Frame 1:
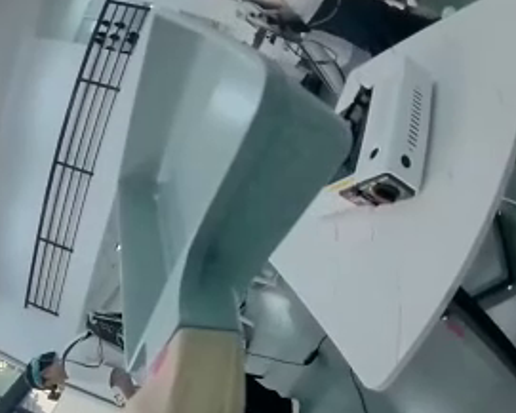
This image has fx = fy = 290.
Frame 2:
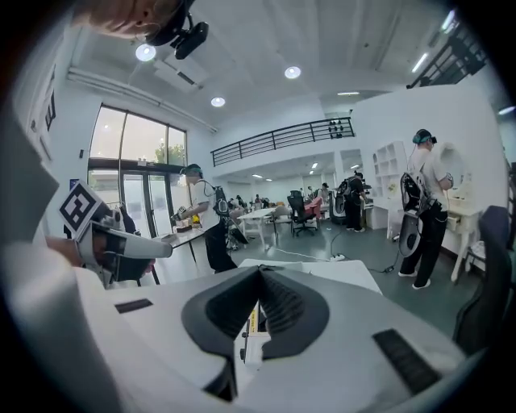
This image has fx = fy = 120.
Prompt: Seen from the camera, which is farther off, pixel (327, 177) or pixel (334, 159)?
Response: pixel (327, 177)

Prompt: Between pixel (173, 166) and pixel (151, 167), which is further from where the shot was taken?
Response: pixel (173, 166)

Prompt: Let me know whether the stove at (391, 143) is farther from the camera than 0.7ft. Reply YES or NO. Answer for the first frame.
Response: YES

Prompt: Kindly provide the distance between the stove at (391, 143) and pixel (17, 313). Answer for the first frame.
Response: 20.6ft

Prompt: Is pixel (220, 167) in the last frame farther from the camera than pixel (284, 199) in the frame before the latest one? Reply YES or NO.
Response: YES

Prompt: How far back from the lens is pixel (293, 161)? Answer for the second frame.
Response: 14.0ft

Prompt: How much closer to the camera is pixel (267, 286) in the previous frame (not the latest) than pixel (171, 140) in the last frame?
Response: 2.7ft

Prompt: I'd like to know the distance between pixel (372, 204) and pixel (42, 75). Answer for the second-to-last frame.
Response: 18.0ft

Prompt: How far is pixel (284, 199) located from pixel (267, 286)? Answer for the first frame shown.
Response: 9.8ft

